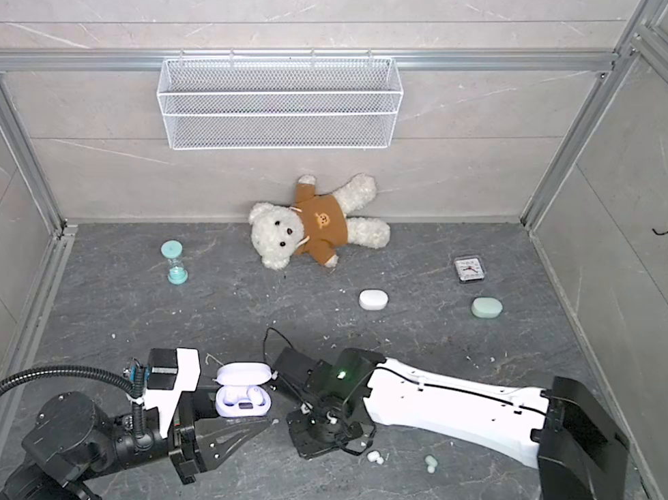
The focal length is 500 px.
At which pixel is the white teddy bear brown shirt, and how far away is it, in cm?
(316, 225), 112.6 cm
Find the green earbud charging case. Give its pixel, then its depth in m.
(484, 306), 1.056 m
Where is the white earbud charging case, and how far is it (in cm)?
(370, 299), 106.4 cm
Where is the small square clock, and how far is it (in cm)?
(469, 268), 111.1 cm
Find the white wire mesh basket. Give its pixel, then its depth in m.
(341, 105), 0.909 m
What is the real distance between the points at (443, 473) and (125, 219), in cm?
91.0
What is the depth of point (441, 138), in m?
1.09
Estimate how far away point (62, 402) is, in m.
0.47
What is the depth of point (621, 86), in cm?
96.4
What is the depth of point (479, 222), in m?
1.24
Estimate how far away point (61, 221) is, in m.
1.25
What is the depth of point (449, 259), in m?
1.16
